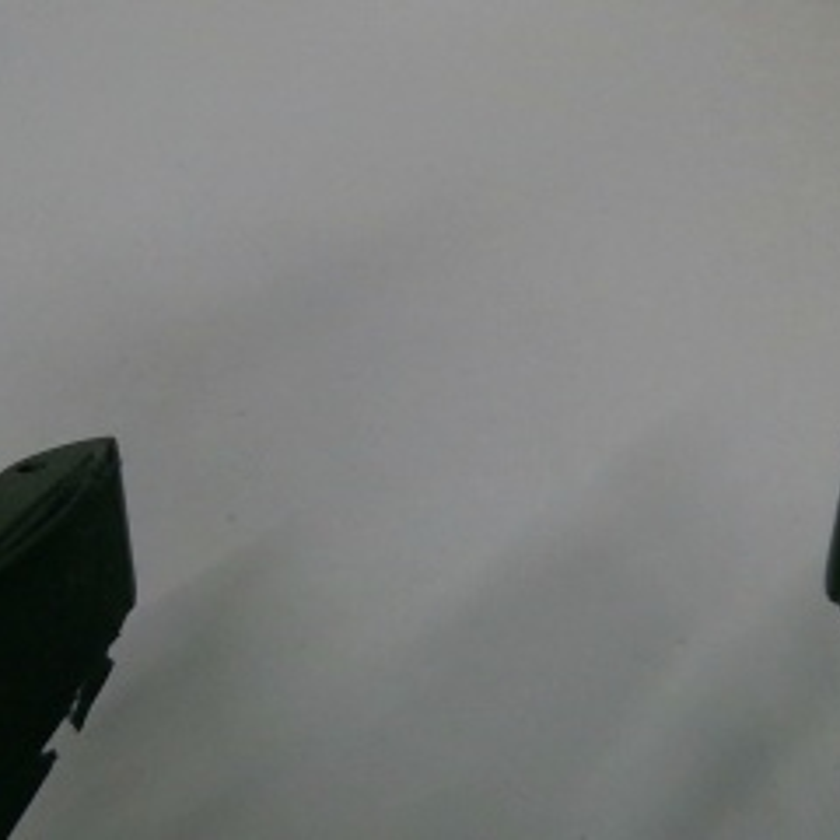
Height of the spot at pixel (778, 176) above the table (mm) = 0
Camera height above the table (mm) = 113
